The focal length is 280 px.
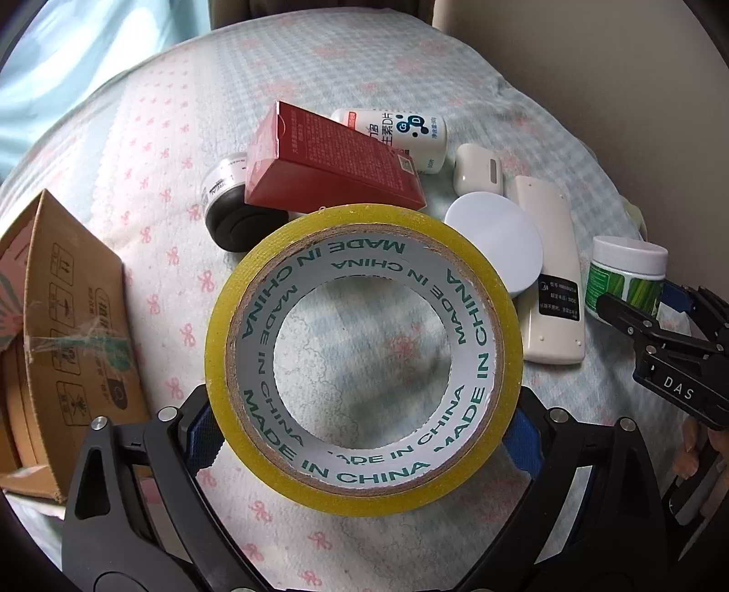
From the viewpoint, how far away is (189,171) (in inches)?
7.46

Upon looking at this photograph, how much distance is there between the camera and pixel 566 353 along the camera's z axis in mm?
155

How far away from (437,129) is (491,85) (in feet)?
0.730

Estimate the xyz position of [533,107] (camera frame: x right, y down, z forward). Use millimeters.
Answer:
(230, -239, 272)

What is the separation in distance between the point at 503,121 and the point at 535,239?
0.181 meters

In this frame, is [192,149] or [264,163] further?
[192,149]

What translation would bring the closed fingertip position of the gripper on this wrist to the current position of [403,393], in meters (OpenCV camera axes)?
(0.023, 0.028, 0.020)

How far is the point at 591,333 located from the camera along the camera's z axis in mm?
168

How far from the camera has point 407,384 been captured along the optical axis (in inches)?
6.02

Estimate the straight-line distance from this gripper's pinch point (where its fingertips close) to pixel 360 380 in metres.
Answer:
0.027

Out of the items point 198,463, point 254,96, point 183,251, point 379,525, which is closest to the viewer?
point 198,463

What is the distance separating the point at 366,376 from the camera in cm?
15.1

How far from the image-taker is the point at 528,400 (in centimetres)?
7.8

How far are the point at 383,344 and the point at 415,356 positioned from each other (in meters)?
0.020

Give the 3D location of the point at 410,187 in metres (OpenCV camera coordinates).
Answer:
(0.029, -0.061, 0.170)

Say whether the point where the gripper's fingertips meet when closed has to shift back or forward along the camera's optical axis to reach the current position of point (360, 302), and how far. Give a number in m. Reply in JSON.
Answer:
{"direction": "forward", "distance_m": 0.034}

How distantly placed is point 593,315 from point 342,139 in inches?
8.46

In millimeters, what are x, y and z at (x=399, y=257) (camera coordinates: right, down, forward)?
(12, -9, 91)

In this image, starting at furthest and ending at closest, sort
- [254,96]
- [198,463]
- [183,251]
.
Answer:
[254,96] → [183,251] → [198,463]

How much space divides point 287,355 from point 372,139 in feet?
0.464

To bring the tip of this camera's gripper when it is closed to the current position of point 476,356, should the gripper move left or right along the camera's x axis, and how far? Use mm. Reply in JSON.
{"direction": "right", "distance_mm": 38}

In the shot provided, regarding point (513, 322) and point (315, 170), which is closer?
point (513, 322)

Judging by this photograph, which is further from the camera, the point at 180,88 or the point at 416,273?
the point at 180,88

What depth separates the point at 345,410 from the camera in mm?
144

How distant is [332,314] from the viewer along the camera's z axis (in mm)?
161

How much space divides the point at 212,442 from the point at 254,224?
0.404ft

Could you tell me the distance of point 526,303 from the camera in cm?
16.8
